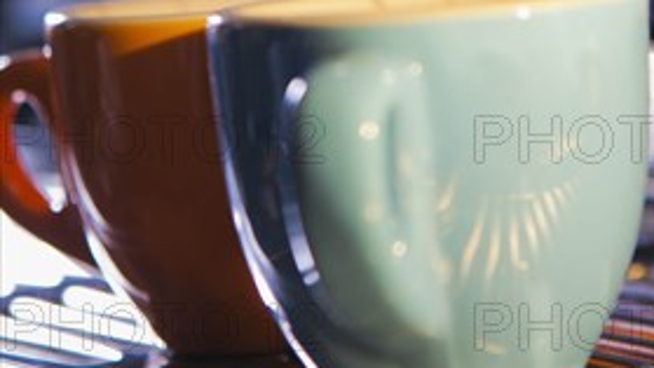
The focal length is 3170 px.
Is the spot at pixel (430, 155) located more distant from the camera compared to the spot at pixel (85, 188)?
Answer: No
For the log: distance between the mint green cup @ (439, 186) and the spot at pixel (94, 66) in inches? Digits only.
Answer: 3
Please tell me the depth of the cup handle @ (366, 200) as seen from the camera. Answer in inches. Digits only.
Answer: 17
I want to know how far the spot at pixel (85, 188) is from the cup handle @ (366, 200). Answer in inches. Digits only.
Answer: 3
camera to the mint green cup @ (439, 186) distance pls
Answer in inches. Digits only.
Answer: 17
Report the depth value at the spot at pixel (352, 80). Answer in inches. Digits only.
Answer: 17
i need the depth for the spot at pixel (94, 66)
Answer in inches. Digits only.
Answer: 19
